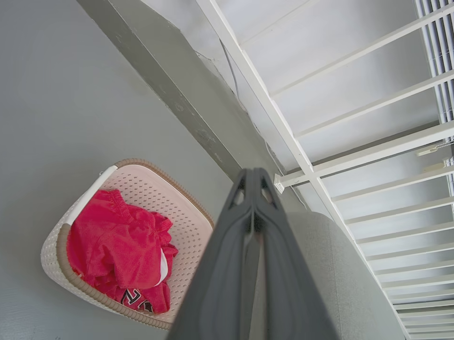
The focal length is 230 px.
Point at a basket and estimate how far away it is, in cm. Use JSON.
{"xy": [151, 191], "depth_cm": 47.0}
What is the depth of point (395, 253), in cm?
121.3
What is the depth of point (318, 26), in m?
0.740
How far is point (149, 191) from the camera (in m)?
0.468
